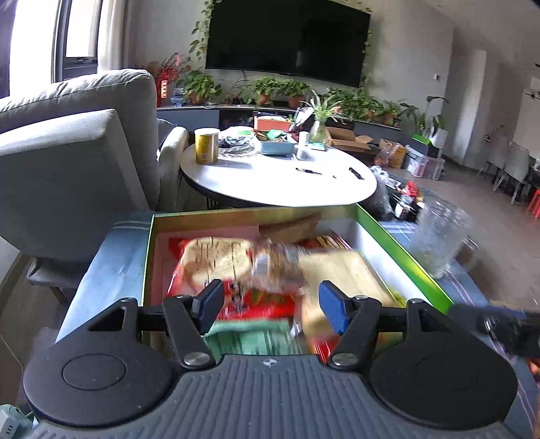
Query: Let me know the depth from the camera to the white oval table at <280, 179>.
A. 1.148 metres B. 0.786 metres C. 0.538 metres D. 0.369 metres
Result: B.
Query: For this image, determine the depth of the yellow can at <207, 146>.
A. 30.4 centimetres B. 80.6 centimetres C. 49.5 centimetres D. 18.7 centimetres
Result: B.
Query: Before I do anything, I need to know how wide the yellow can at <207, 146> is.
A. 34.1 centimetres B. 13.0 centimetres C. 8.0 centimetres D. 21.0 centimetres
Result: C.
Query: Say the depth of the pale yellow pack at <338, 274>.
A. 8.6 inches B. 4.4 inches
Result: A.
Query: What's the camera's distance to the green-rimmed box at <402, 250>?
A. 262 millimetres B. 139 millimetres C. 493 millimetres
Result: A.
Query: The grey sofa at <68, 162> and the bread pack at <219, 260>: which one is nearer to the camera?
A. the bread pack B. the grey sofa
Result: A.
